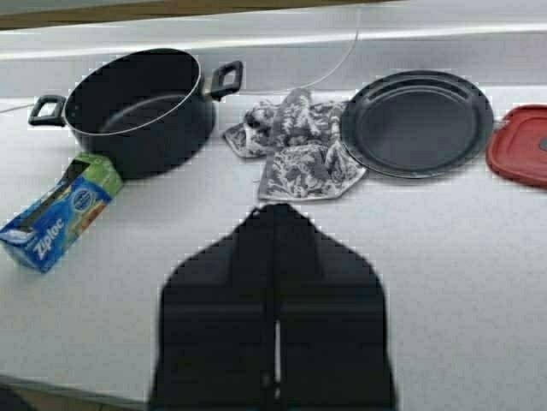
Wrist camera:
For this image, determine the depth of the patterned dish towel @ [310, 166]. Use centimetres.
About 78.2 cm.
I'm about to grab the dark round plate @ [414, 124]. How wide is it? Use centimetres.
I'd put it at 21.7 cm.
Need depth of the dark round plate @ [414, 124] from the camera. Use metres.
The dark round plate @ [414, 124] sits about 0.815 m away.
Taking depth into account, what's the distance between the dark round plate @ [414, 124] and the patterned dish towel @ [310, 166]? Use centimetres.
About 17.1 cm apart.
